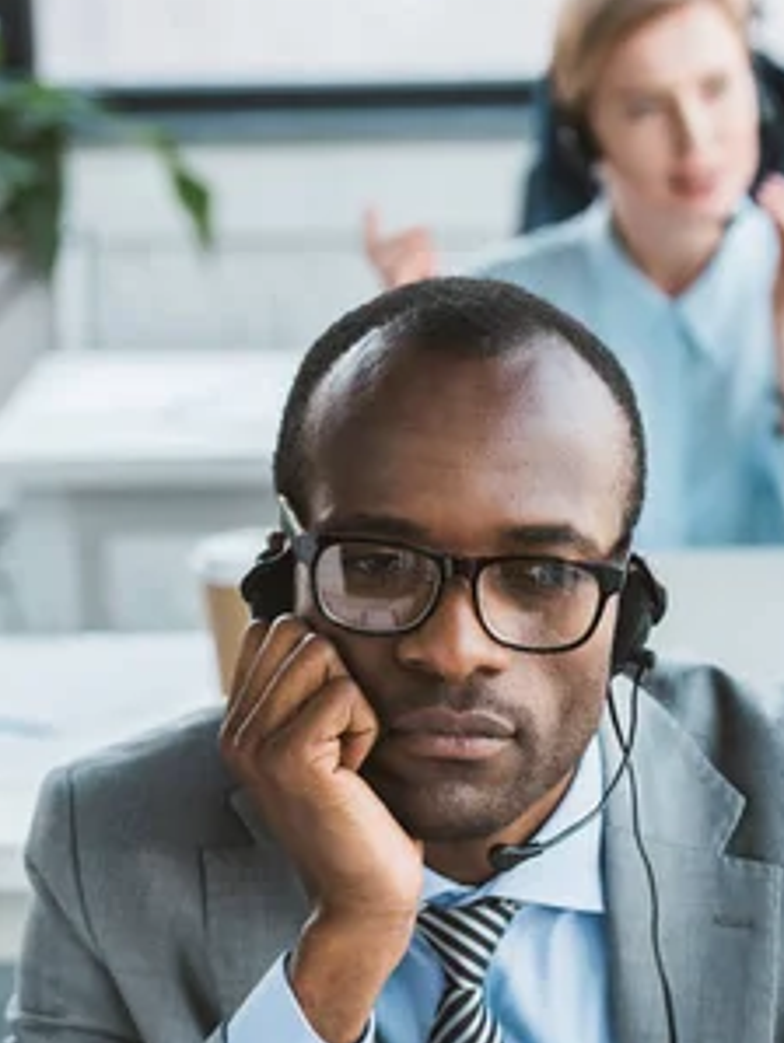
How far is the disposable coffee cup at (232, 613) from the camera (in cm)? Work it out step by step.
Edges: (256, 529), (225, 698)
Real size: about 13.2 cm
Apparent size = sqrt((256 - 225)^2 + (698 - 529)^2) = 172 px
Focal length: about 2860 px
Distance = focal length * real size / apparent size = 2860 * 13.2 / 172 = 219.5 cm
